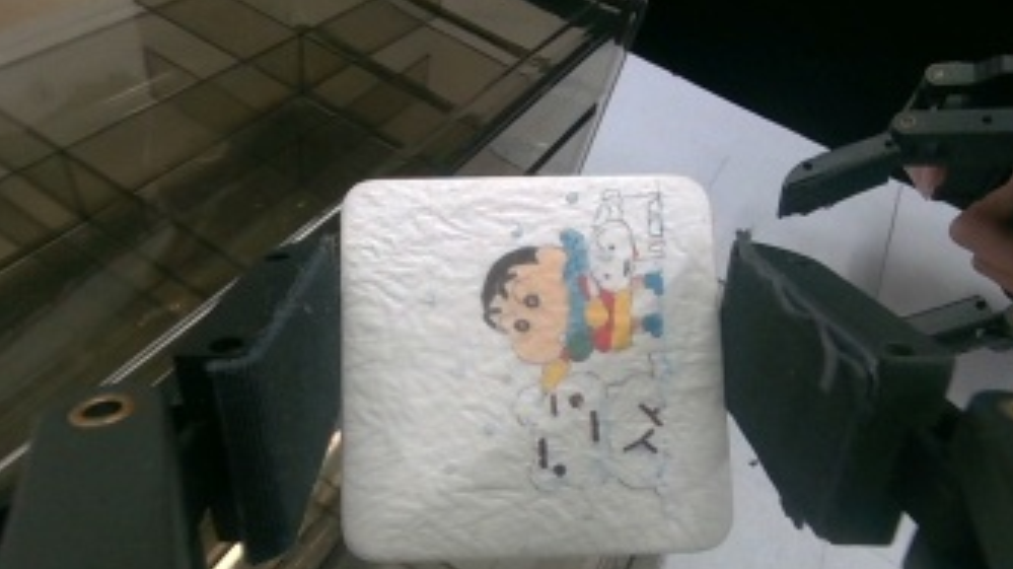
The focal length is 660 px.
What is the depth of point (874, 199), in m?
0.363
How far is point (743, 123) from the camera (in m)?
0.384
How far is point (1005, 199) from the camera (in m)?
0.258
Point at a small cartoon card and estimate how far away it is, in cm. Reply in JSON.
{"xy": [536, 418], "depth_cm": 9.2}
